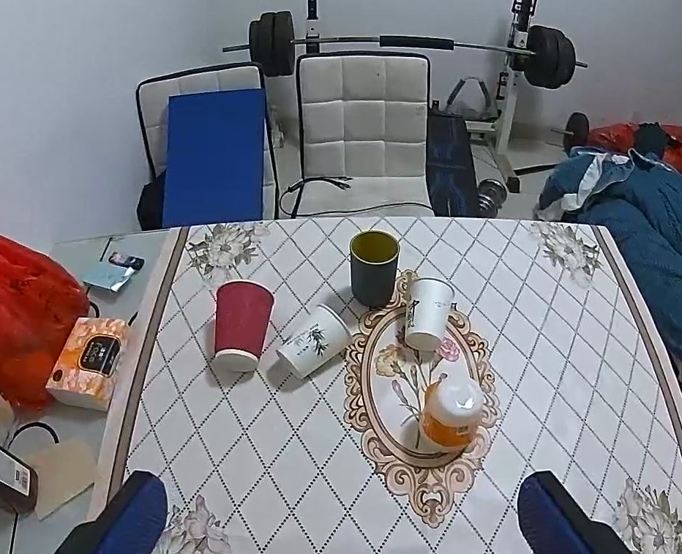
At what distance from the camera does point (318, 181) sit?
5.274ft

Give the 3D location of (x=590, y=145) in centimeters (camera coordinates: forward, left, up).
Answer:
(251.2, -162.3, 91.8)

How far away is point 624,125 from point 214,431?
10.027ft

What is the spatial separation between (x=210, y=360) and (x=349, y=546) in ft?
1.163

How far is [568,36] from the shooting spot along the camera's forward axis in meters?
2.230

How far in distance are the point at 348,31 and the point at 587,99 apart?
1.642 m

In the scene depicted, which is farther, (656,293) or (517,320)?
(656,293)

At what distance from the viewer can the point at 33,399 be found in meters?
0.591

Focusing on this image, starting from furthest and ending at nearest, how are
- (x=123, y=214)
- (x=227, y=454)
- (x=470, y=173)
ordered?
(x=470, y=173), (x=123, y=214), (x=227, y=454)

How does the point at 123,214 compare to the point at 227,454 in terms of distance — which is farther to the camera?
the point at 123,214

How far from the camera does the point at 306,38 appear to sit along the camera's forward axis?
2153 mm

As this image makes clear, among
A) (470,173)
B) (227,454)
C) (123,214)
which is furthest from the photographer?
(470,173)

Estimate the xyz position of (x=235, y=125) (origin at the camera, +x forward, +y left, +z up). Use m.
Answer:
(1.377, 0.339, 0.504)

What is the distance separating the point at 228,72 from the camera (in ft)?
4.467

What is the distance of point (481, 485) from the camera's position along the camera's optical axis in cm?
52.1

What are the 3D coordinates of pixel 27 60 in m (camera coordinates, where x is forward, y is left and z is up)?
(0.745, 0.707, 0.531)

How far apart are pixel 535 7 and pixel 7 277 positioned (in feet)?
9.178

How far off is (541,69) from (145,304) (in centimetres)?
240.7

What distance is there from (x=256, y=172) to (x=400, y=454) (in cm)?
105.5

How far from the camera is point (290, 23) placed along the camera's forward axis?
2.023 metres

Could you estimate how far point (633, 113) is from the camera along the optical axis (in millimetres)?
2538

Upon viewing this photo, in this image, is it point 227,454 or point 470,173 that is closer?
point 227,454

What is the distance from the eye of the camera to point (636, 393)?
60.5 centimetres
